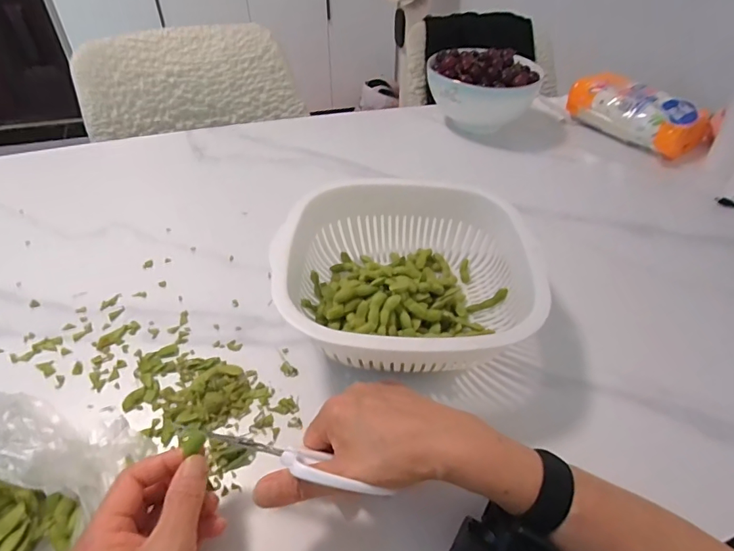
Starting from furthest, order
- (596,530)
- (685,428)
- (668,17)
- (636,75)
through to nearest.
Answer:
(636,75)
(668,17)
(685,428)
(596,530)

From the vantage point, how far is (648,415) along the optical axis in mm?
401

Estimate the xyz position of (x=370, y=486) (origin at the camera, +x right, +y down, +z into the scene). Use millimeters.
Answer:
(3, 132, 291)

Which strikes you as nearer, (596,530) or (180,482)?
(596,530)

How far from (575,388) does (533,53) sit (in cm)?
98.5

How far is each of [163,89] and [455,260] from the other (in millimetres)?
663

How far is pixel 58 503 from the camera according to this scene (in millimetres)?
344

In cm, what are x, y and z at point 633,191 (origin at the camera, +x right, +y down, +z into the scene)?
(47.1, -14.8, 77.5)

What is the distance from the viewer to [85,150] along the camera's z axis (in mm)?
719

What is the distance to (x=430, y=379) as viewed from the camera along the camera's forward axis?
43.0 centimetres

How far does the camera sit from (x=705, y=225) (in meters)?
0.682

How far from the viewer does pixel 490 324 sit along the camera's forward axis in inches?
19.10

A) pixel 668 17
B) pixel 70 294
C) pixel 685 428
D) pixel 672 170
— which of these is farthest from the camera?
pixel 668 17

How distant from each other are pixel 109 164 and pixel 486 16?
35.41 inches

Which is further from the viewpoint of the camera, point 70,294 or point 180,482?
point 70,294

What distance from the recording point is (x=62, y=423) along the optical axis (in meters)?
0.388

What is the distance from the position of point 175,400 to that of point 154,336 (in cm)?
8.3

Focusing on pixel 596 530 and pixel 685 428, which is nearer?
pixel 596 530

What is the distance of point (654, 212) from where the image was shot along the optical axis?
2.438ft

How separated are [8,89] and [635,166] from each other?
2.550 meters

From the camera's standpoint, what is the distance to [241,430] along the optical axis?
15.47 inches

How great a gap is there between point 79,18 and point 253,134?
4.761 feet

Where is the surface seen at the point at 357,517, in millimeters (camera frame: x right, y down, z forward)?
(-6, 177, 339)
